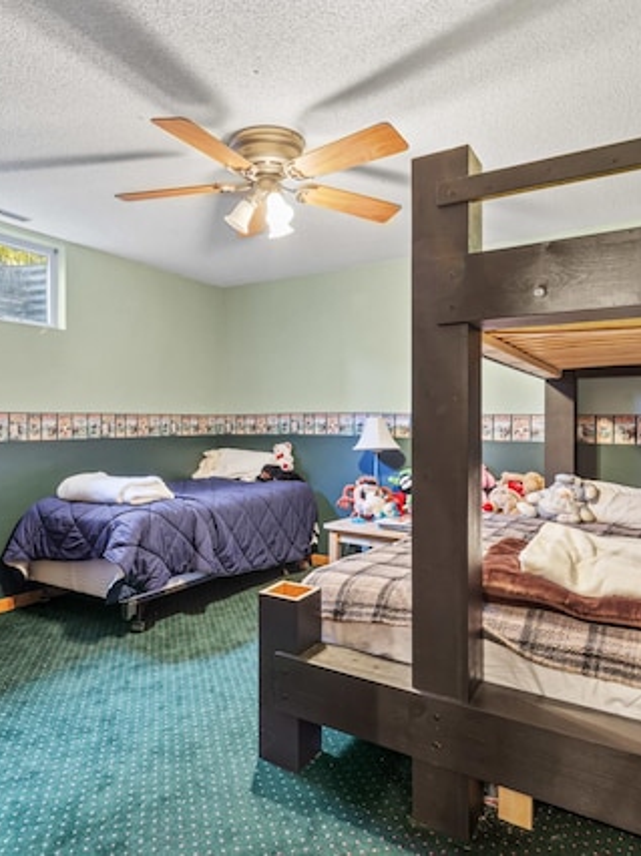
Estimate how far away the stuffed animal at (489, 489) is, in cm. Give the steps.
Edges: (483, 463), (484, 510)
Actual span: about 29.2 cm
Apparent span = sqrt((484 - 483)^2 + (510 - 463)^2) = 47 px
Focal length: about 580 px
Distance = focal length * actual span / apparent span = 580 * 29.2 / 47 = 360.3 cm
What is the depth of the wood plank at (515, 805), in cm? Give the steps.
Edges: (498, 786), (532, 829)
Actual span: about 14.6 cm
Apparent span = sqrt((532 - 498)^2 + (829 - 786)^2) = 55 px
Distance = focal length * actual span / apparent span = 580 * 14.6 / 55 = 154.0 cm
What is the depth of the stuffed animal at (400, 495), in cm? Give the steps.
Edges: (402, 469), (402, 516)
Actual span: about 32.1 cm
Apparent span = 516 - 469 = 47 px
Distance = focal length * actual span / apparent span = 580 * 32.1 / 47 = 396.1 cm
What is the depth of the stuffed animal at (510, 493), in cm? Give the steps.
Edges: (487, 490), (542, 490)
Actual span: about 32.5 cm
Apparent span = 542 - 487 = 55 px
Distance = focal length * actual span / apparent span = 580 * 32.5 / 55 = 342.7 cm
